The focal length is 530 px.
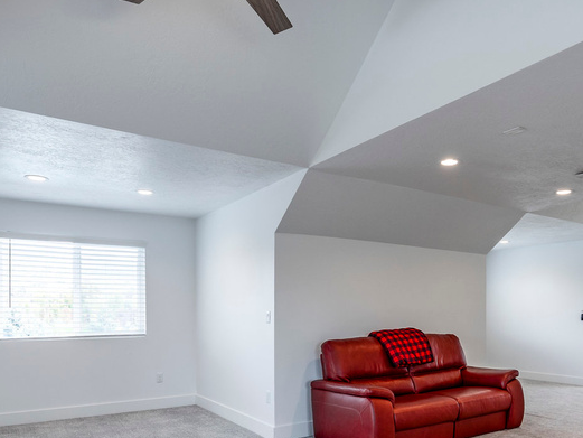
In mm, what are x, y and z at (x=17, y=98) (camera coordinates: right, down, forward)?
(-1530, -669, 3563)

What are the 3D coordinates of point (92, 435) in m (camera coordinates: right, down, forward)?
(-1.89, 2.13, 5.46)

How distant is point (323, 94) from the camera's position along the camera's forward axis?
3.94 m

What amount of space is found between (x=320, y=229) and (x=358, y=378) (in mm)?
1502

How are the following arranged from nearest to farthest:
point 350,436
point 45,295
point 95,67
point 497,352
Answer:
point 95,67 < point 350,436 < point 45,295 < point 497,352

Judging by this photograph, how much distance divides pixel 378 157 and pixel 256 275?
6.52 ft

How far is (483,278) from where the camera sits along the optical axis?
6.64 metres

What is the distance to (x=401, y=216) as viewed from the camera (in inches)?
215

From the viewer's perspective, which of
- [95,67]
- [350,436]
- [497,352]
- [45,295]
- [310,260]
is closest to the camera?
[95,67]

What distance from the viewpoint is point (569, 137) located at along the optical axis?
133 inches

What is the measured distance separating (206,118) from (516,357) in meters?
7.05

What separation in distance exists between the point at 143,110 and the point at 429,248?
369 centimetres

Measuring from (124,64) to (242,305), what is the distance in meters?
2.92

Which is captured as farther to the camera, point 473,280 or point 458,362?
point 473,280

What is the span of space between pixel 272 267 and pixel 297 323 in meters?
0.59

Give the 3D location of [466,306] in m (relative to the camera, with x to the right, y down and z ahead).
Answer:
(2.24, 1.11, 6.46)

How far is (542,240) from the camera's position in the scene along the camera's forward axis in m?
7.91

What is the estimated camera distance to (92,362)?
21.3ft

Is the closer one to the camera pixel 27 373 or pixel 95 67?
pixel 95 67

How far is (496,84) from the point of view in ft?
8.87

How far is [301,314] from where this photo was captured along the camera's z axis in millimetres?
5208

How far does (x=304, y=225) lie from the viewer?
521cm

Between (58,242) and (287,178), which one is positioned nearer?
(287,178)
